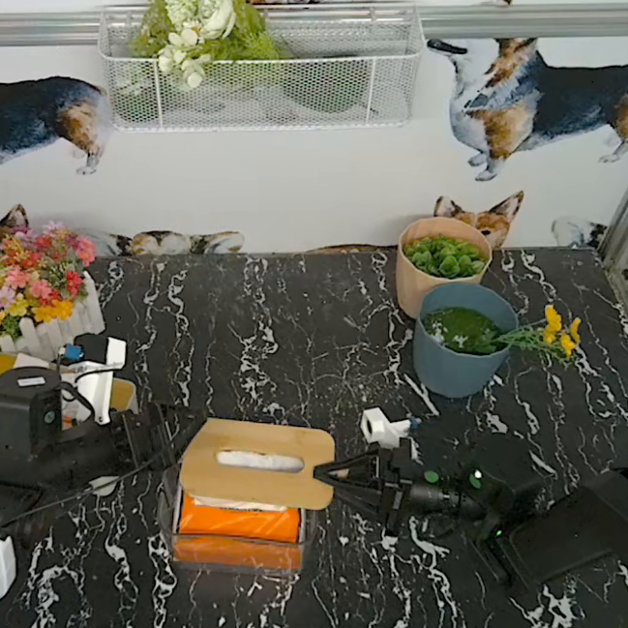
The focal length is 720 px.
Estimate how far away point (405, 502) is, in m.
0.766
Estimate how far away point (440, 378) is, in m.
1.009
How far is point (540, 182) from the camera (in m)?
1.171
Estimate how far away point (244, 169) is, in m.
1.147
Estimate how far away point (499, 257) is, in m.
1.248
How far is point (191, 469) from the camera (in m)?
0.811
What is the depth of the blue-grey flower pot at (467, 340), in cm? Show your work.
Edges: (467, 285), (467, 396)
True size: about 15.8 cm
Apparent size = 396 - 285 = 111 px
Distance from the camera = focal length * true size / apparent size = 720 * 15.8 / 111 = 102.5 cm
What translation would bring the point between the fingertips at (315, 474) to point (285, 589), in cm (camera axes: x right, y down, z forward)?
-3.0, 15.5, 6.9
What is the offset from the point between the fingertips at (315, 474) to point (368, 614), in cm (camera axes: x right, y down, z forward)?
6.7, 17.7, 4.9
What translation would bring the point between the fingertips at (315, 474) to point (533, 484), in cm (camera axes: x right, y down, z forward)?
20.1, -1.4, -10.7
